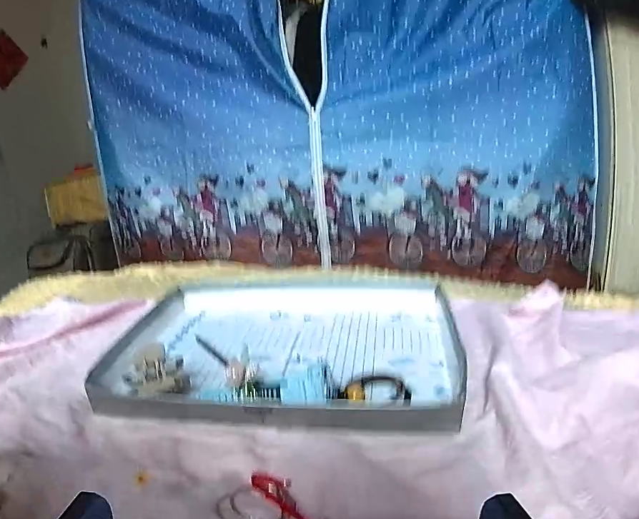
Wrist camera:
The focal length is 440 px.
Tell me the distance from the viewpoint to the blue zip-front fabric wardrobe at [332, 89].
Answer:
1148 millimeters
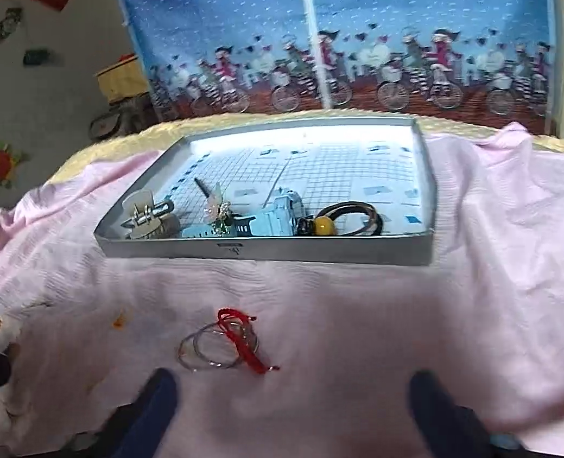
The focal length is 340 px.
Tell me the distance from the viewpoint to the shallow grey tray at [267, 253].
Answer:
274 millimeters
